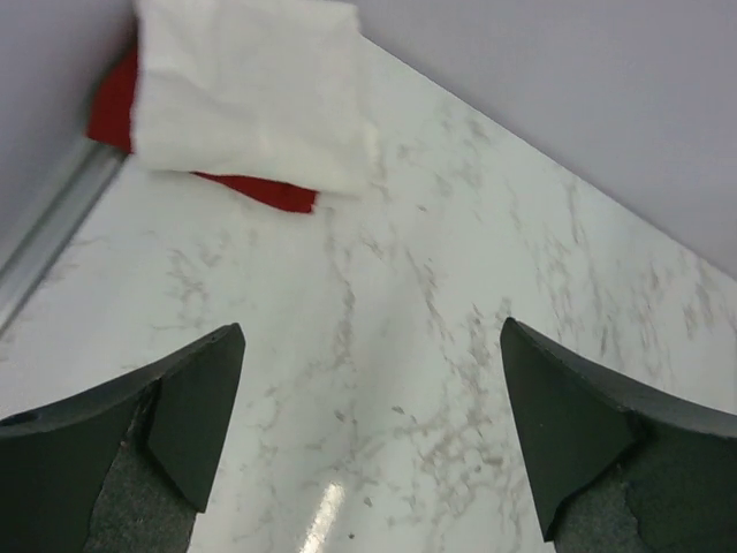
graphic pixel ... No graphic in view.
straight-line distance the surface at (111, 446) to the surface at (327, 494) ... 0.390 metres.
folded cream-white t-shirt (x, y) ... (243, 93)
lens-to-folded red t-shirt distance ... 0.446 metres.
direct distance the surface at (399, 293)–the surface at (378, 76) ... 0.272 metres.
